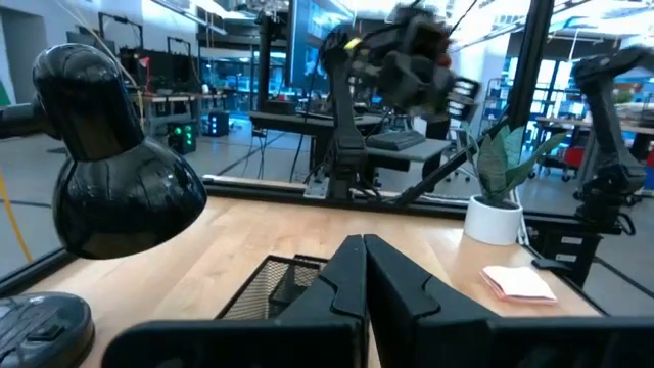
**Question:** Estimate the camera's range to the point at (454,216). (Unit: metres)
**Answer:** 0.750

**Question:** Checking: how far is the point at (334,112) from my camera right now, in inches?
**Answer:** 30.2

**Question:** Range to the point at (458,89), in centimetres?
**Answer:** 45.1

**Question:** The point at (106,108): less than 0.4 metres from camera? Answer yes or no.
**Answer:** yes

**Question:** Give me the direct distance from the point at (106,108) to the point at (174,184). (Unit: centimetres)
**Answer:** 7.9

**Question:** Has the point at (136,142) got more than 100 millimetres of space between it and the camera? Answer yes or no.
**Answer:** yes

